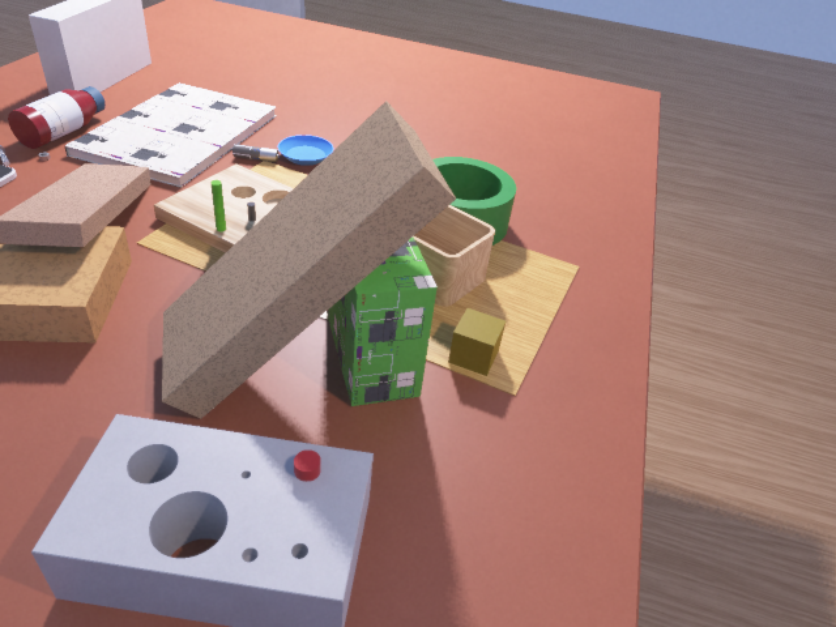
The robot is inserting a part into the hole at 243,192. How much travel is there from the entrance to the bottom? 1.4 cm.
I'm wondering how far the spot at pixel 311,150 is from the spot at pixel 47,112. 28.6 cm.
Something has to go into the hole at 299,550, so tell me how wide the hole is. 0.9 cm.
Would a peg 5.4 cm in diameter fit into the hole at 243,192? No.
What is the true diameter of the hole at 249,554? 0.8 cm.
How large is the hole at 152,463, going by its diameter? 2.8 cm.
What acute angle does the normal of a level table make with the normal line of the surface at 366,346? 90 deg.
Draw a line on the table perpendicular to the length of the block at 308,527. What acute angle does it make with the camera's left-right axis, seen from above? 88 deg.
